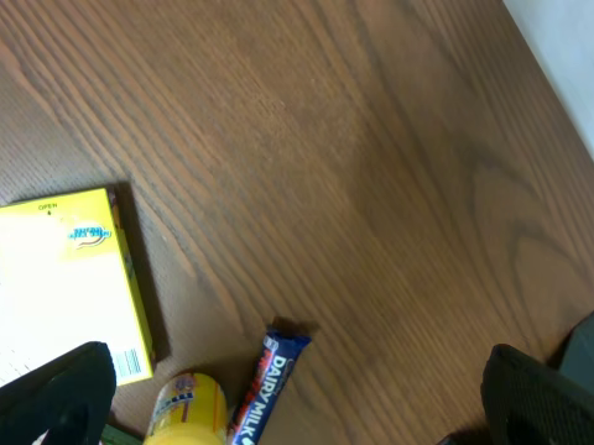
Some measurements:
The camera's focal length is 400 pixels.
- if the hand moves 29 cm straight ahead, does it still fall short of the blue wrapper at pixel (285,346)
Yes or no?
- No
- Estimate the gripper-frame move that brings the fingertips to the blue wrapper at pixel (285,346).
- Left 0.8 cm, down 16.3 cm and forward 17.9 cm
